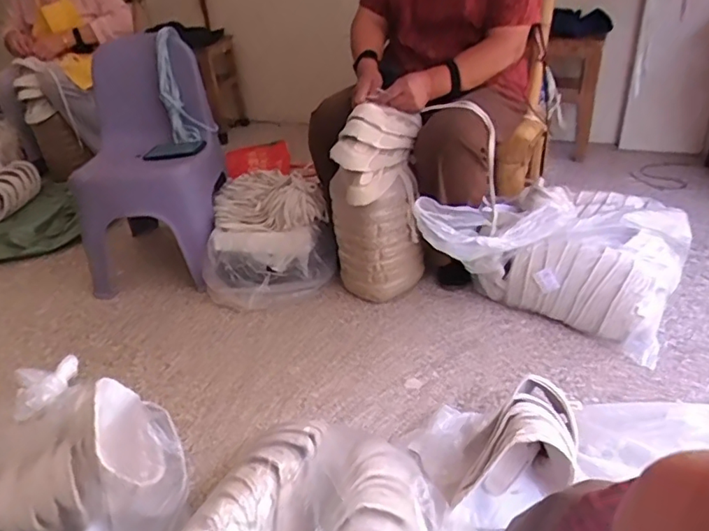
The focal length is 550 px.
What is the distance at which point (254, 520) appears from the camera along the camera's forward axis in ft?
2.30

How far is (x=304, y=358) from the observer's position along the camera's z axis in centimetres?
117.2

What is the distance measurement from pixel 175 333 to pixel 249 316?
6.99 inches

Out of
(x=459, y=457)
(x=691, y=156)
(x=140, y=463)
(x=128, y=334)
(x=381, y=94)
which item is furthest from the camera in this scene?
(x=691, y=156)

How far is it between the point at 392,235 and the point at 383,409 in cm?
39.5

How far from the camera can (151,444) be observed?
2.459 feet

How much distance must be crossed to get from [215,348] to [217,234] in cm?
28.3

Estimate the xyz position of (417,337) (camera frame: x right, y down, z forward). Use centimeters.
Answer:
(13.9, 15.9, 119.6)

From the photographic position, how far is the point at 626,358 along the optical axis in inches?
43.42

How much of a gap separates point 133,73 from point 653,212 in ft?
4.39

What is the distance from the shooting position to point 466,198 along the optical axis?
1.22m

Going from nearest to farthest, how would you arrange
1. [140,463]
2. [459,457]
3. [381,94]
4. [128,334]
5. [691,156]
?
1. [140,463]
2. [459,457]
3. [381,94]
4. [128,334]
5. [691,156]

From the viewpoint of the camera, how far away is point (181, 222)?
132.4 cm

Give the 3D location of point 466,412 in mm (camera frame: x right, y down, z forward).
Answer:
(206, 272, 1007)

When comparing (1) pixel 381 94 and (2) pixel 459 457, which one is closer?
(2) pixel 459 457

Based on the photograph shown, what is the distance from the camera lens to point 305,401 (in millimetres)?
1074

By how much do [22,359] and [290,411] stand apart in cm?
65.3

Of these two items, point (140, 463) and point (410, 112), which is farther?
point (410, 112)

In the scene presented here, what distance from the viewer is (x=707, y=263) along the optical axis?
139.7 cm

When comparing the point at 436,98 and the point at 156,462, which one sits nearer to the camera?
the point at 156,462

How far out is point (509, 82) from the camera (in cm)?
124.8

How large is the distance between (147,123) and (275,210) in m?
0.45

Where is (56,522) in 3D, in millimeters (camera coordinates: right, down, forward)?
(-346, 299, 634)
